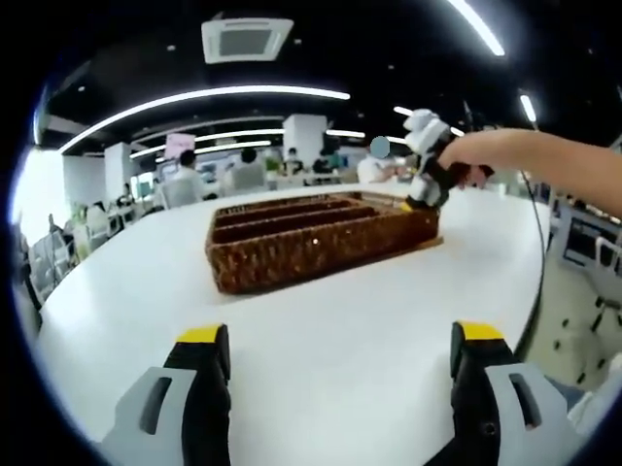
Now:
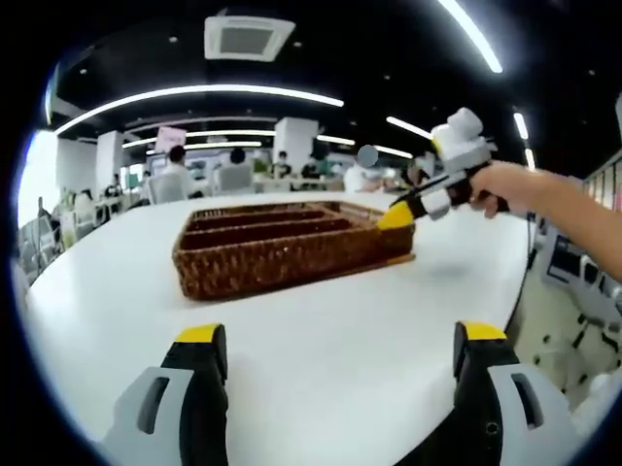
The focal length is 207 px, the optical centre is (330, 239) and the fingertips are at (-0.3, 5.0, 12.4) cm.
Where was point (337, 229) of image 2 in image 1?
[369, 216]
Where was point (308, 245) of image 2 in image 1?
[344, 232]
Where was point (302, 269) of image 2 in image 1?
[339, 256]
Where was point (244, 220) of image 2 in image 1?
[272, 214]
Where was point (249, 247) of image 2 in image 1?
[287, 236]
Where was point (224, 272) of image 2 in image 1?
[262, 263]
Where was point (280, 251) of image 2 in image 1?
[317, 240]
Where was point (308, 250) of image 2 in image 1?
[344, 237]
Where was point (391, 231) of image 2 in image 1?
[419, 215]
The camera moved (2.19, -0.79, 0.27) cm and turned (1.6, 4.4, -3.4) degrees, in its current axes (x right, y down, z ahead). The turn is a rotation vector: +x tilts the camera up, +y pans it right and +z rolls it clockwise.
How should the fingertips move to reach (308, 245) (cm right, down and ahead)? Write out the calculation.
Same point in image 1: (344, 232)
Lens distortion: small
Corrected for the turn = (344, 232) rotated by (-1.6, -4.4, 3.4) degrees = (328, 238)
Disparity in x = 328 - 308 = 20 px
Pixels from centre = 328 - 330 = -2 px
Depth = (focal length * move right - pixels from centre * move ahead) / disparity = (207 * 2.19 - (-2) * 0.27) / 20 = (453.33 - (-0.54)) / 20 = 453.87 / 20 = 22.7 cm
Right of the camera = (x - centre x) * depth / focal length = (308 - 330) * 22.7 / 207 = -2.4 cm
Down from the camera = (y - centre y) * depth / focal length = (245 - 239) * 22.7 / 207 = 0.7 cm
Offset = (right, down, depth) - fingertips = (-2.4, 0.7, 22.7) - (-0.3, 5.0, 12.4) = (-2.1, -4.3, 10.3) cm
Is that point where the fingertips would close? no
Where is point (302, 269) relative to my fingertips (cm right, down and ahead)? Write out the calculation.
Same point in image 1: (339, 256)
Lens distortion: small
Corrected for the turn = (339, 256) rotated by (-1.6, -4.4, 3.4) degrees = (322, 262)
Disparity in x = 322 - 302 = 20 px
Pixels from centre = 322 - 330 = -8 px
Depth = (focal length * move right - pixels from centre * move ahead) / disparity = (207 * 2.19 - (-8) * 0.27) / 20 = (453.33 - (-2.16)) / 20 = 455.49 / 20 = 22.8 cm
Right of the camera = (x - centre x) * depth / focal length = (302 - 330) * 22.8 / 207 = -3.1 cm
Down from the camera = (y - centre y) * depth / focal length = (269 - 239) * 22.8 / 207 = 3.3 cm
Offset = (right, down, depth) - fingertips = (-3.1, 3.3, 22.8) - (-0.3, 5.0, 12.4) = (-2.8, -1.7, 10.4) cm
Is that point where the fingertips would close? no
